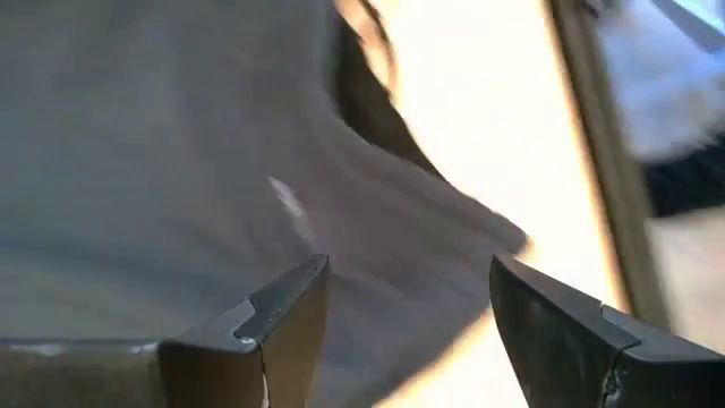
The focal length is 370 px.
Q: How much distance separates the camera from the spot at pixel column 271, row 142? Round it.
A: 23 cm
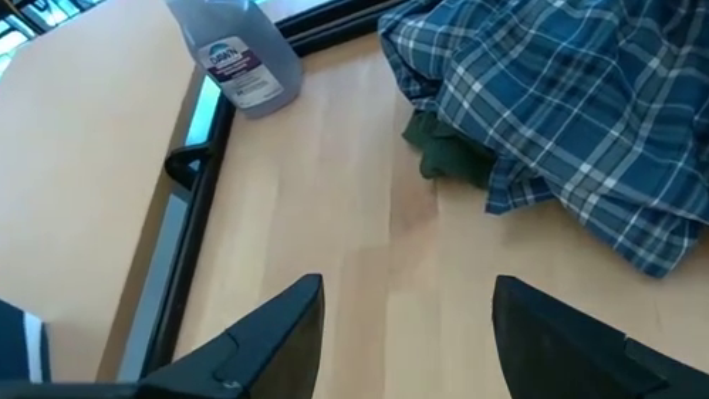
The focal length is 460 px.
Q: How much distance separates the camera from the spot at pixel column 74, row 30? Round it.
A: 106 cm
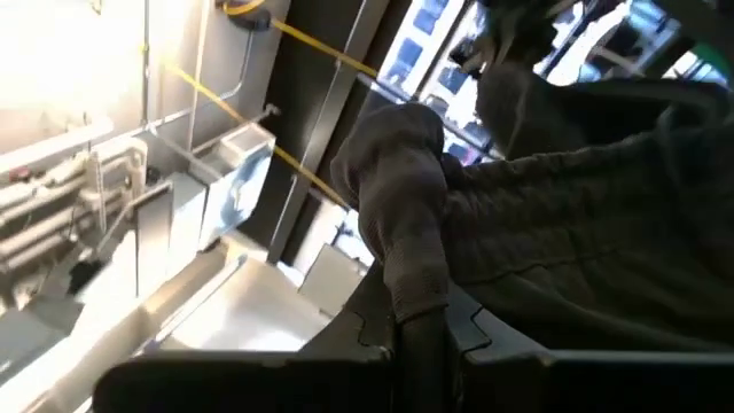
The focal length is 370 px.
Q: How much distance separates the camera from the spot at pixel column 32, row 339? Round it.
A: 247 cm
